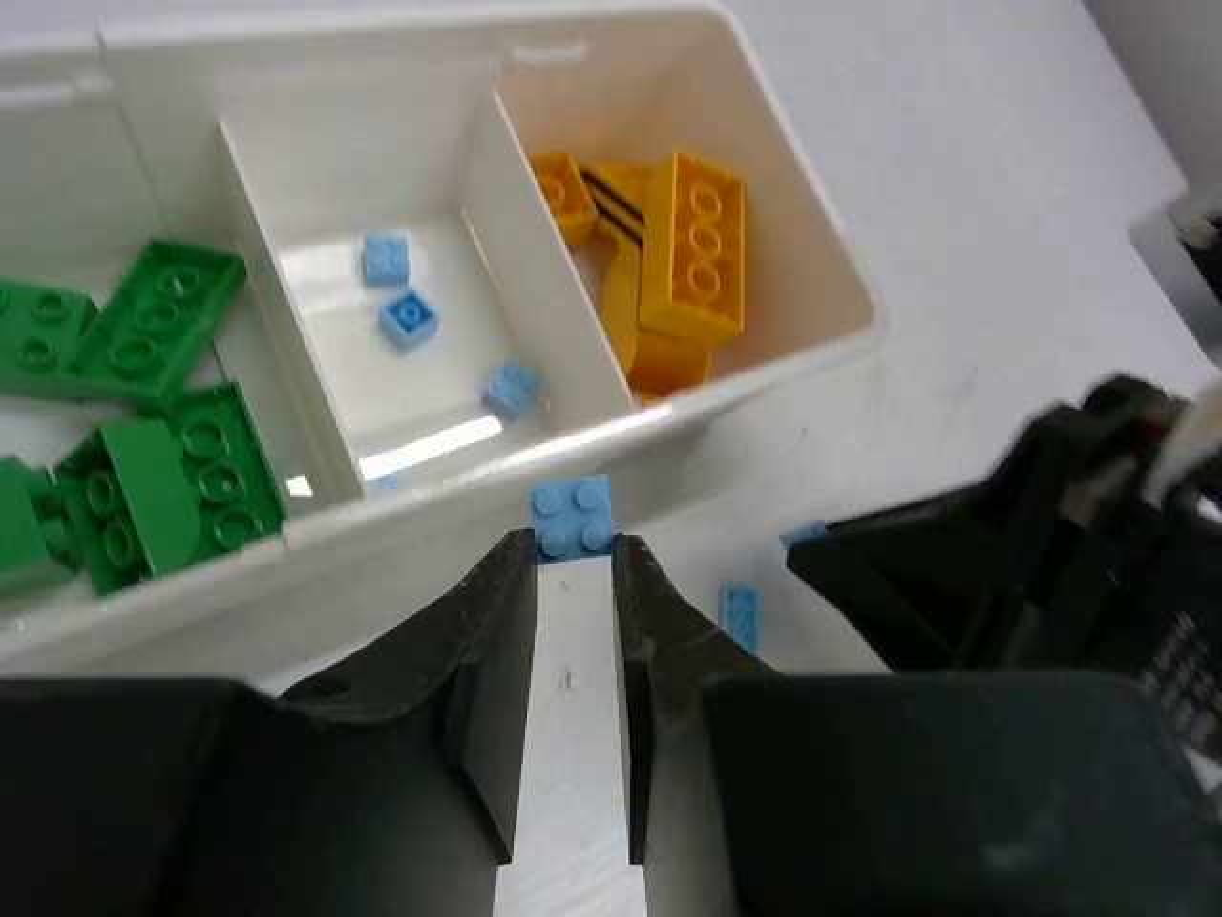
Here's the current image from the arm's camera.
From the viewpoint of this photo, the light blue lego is 14.8 centimeters away.
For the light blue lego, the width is 1.5 centimeters.
